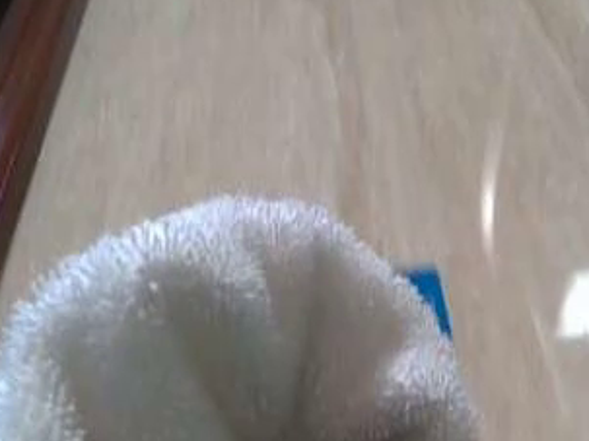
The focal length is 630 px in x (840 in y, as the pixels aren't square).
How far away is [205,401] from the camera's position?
0.500 ft

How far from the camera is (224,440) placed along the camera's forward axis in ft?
0.509

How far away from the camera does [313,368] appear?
162 mm

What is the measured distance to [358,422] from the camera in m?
0.163

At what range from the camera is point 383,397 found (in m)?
0.160

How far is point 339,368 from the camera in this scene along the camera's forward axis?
0.163 meters

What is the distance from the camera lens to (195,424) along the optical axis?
0.150m
